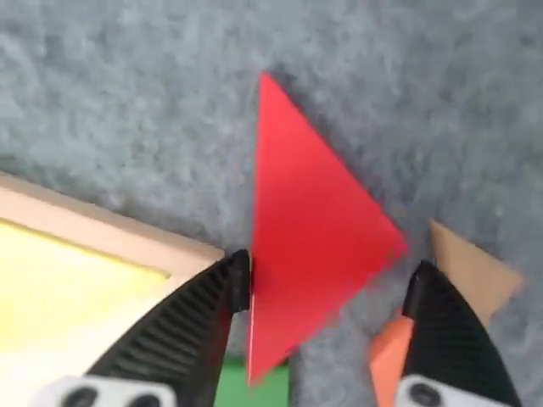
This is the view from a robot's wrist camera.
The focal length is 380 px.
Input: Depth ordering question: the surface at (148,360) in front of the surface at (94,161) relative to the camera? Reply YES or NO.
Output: YES
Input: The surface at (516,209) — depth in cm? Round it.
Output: 12
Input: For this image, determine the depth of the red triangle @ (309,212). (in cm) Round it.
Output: 11
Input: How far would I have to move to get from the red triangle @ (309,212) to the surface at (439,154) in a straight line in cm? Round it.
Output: 4
